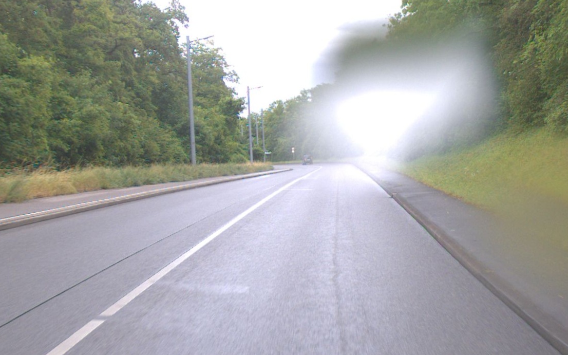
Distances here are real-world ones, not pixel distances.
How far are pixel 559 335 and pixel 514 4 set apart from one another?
97.9 feet

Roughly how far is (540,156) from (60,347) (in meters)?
21.9

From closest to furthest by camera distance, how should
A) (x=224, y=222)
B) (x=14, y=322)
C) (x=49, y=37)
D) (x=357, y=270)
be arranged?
1. (x=14, y=322)
2. (x=357, y=270)
3. (x=224, y=222)
4. (x=49, y=37)

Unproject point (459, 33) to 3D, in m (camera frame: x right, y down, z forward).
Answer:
(10.28, -8.02, 48.03)

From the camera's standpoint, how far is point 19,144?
112 ft

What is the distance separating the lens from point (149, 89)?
66.7m

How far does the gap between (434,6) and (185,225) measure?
32.8 meters

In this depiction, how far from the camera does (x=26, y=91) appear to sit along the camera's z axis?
30931mm

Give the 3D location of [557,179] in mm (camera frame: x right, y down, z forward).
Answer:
(7019, 45, 21112)

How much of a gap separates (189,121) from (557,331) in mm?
63254

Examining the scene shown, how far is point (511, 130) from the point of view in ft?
131

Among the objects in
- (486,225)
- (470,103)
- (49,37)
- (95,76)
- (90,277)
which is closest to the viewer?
(90,277)

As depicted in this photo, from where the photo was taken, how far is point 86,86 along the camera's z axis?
4196 cm

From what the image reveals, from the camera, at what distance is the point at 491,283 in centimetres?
904

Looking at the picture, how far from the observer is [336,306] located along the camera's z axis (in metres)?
7.92

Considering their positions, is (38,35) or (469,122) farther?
(469,122)

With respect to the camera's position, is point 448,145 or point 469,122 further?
point 448,145

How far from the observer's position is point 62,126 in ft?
126

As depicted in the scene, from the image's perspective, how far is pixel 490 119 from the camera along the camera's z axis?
1741 inches

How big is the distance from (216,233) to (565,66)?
2238 centimetres

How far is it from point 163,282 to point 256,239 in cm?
428

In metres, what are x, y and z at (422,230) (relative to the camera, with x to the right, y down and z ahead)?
(2.53, 0.92, 15.12)
